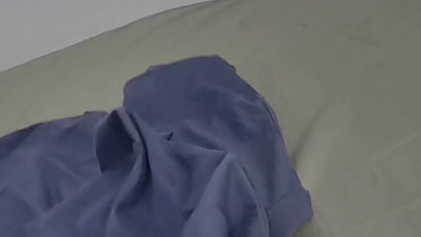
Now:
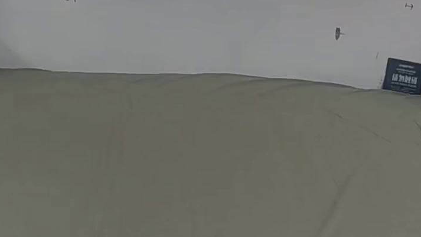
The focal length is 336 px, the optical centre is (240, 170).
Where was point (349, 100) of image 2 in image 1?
out of view
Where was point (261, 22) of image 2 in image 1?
out of view
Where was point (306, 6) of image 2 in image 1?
out of view
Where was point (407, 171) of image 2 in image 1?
[412, 92]
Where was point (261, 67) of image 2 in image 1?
out of view
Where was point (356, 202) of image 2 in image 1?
[315, 186]
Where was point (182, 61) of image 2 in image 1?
[116, 13]
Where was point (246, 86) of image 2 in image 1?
[185, 19]
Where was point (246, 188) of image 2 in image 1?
hidden
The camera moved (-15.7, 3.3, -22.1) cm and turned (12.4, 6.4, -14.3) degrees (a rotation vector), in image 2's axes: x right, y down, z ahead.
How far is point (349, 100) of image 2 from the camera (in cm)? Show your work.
Match in image 1: out of view, so can't triangulate
Estimated depth ≈ 95.1 cm
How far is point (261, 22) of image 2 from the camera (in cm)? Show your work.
Match in image 1: out of view, so can't triangulate
Estimated depth ≈ 109.3 cm
